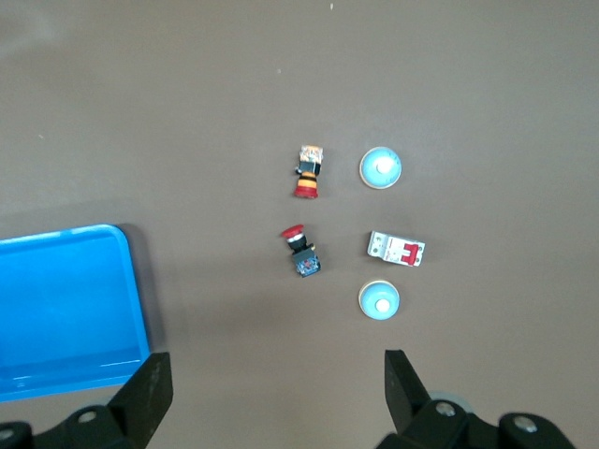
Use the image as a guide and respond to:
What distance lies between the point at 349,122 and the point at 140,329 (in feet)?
1.54

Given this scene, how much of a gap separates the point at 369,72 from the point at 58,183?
539mm

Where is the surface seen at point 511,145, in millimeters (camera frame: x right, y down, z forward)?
(332, -127, 567)

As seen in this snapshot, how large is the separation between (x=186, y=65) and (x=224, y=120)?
0.10 meters

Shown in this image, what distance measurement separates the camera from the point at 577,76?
0.56m

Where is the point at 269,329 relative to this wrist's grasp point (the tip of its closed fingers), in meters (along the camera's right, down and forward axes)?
(-0.043, 0.114, 0.441)

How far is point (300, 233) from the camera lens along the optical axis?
1.857ft

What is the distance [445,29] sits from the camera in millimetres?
556

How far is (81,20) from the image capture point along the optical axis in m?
0.57

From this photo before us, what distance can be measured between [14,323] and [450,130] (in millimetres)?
795

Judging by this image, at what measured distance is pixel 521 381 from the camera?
23.53 inches

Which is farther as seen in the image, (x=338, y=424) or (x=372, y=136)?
(x=338, y=424)

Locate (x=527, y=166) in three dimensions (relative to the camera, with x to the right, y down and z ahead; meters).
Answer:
(0.358, -0.094, 0.569)

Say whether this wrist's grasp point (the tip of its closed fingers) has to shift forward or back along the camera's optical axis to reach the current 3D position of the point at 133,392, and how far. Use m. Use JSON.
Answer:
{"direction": "back", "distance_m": 0.047}

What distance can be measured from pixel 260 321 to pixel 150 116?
0.38 meters

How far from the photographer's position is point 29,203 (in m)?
0.60

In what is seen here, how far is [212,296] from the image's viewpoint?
1.978 ft

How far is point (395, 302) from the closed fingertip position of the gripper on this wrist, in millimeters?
431

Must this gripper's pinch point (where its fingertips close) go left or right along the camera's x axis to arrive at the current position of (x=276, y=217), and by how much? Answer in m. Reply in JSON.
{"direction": "left", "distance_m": 0.030}

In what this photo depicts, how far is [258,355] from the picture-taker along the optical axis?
1.998 feet

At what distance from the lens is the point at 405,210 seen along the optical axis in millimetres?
582

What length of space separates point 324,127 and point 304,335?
342 mm

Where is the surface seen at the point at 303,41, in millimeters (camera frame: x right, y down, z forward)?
(3, -289, 565)
